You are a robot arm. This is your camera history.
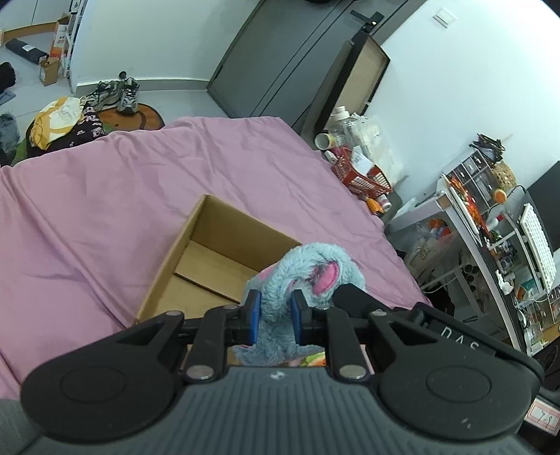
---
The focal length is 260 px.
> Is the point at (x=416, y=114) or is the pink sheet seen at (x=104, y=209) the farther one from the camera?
The point at (x=416, y=114).
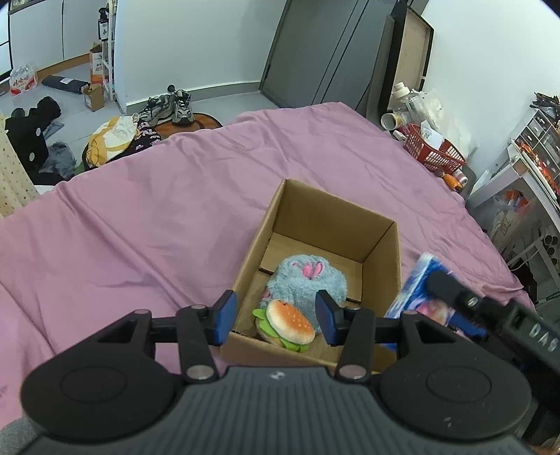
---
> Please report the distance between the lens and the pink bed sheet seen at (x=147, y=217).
Approx. 31.9cm.
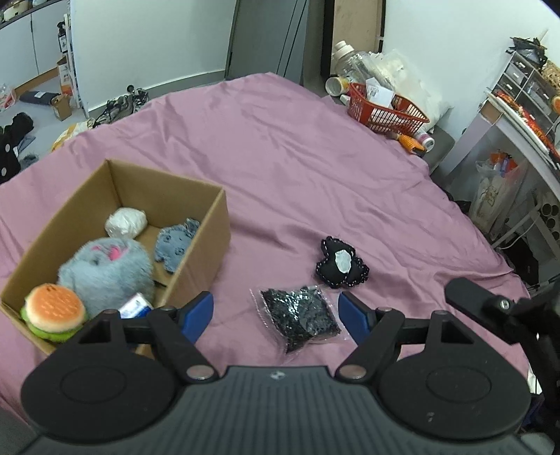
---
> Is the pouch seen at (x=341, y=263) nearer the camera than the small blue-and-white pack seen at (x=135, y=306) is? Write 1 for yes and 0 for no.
0
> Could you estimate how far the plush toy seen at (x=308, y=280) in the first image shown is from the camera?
Approx. 15.0cm.
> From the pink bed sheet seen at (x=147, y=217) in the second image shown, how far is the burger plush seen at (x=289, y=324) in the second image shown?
Approx. 24.0cm.
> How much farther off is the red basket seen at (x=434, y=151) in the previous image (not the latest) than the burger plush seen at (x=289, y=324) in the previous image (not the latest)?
Approx. 38.0cm.
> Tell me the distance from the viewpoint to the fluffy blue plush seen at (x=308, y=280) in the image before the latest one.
Approx. 24.9cm.
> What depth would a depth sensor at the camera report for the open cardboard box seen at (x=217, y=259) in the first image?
Approx. 37.9cm.
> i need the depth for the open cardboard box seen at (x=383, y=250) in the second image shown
Approx. 30.2cm.
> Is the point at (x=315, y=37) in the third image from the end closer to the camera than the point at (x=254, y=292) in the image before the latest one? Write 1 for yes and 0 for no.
0
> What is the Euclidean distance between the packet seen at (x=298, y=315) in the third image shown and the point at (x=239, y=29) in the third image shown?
Approx. 160.6cm.
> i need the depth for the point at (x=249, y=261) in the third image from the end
Approx. 38.9cm.
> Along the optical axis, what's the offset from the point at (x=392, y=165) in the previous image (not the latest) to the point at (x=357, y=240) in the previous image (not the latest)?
Approx. -21.9cm.
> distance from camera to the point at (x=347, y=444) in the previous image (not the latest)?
Approx. 3.6cm.
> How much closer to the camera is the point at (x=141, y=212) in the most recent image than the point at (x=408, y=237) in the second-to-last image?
14.5cm.
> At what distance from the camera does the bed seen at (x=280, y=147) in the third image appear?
Approx. 42.0cm.
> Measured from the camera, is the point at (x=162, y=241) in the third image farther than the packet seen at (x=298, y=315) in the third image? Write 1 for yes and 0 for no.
1
